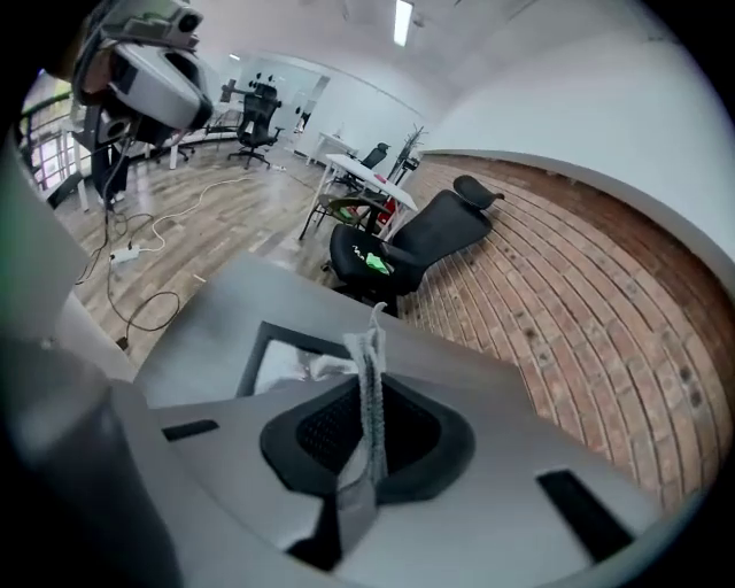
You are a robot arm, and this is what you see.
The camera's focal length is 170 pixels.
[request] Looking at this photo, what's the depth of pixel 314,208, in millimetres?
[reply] about 1373 mm
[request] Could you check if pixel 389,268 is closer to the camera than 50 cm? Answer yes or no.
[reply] no
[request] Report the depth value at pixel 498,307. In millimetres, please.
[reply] about 643 mm
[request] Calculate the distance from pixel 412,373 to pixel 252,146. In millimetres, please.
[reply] about 3197 mm
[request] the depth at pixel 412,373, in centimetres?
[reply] about 24.1 cm
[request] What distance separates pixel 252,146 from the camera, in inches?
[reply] about 69.7 in
